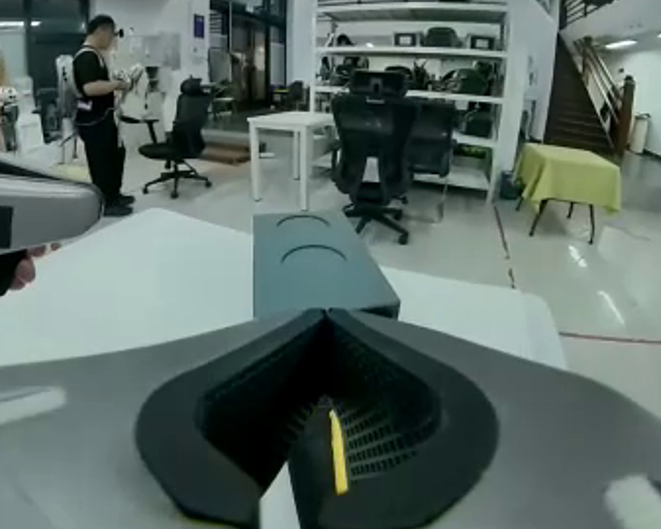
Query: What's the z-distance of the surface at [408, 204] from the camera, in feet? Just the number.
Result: 8.8
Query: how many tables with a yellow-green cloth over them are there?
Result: there is one.
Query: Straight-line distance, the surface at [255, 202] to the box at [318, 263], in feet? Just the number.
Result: 8.0
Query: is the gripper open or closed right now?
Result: it looks closed, with the tips meeting in the middle.
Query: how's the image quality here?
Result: a bit soft and blurry, but well lit
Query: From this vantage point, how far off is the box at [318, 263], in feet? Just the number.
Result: 1.2
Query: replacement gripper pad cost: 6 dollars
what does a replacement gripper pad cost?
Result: it costs 6 dollars.
